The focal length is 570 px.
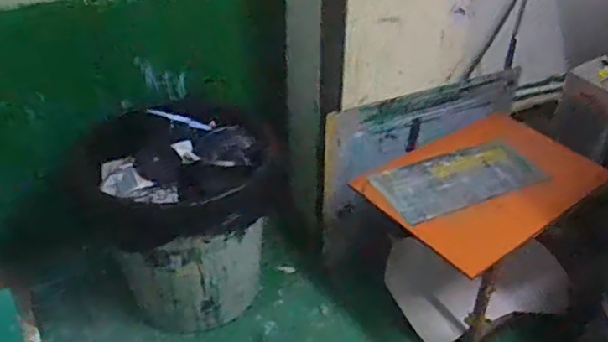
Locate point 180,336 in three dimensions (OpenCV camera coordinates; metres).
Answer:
(-0.353, 0.486, 1.720)

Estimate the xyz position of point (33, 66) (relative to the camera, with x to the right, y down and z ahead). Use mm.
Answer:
(-763, -297, 1779)

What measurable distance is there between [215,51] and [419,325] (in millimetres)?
1067

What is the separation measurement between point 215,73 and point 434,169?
771mm

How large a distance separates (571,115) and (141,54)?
58.47 inches

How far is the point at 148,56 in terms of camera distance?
185.5 centimetres

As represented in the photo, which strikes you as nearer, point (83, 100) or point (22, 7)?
point (22, 7)

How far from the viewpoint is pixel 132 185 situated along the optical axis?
4.859 feet

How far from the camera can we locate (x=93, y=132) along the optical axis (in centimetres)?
191.9

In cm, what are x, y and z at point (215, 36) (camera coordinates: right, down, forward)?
(-26.5, -41.9, 185.1)

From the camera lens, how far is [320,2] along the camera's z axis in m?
1.62

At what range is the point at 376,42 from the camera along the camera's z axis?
1626 mm

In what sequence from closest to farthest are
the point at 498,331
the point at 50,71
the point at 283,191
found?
the point at 498,331 → the point at 50,71 → the point at 283,191

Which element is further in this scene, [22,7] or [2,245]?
[2,245]

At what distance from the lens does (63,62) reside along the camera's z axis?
5.909 feet

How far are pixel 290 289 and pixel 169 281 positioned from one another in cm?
42.5

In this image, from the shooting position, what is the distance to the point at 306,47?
172.0 cm

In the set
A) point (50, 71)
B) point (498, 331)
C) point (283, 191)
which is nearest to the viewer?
point (498, 331)

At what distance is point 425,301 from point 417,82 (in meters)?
0.67

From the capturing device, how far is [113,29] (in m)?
1.80

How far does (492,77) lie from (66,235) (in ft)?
4.94

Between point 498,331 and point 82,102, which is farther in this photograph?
point 82,102

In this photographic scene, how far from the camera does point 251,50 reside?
185.1 cm
